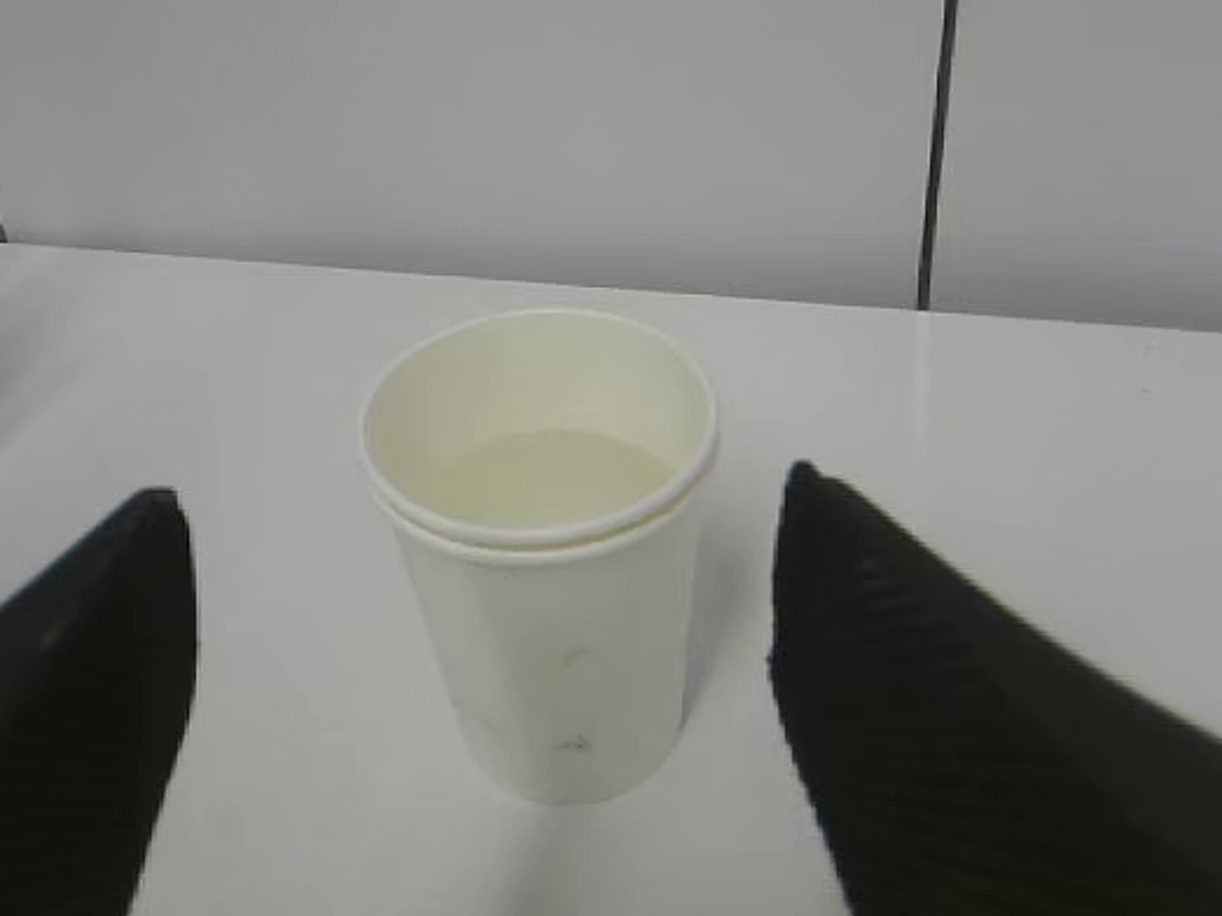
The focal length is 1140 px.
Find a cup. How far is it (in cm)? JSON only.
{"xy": [538, 442], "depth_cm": 27.6}
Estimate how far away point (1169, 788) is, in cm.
6.8
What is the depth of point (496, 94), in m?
0.428
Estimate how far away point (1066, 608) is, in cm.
28.3
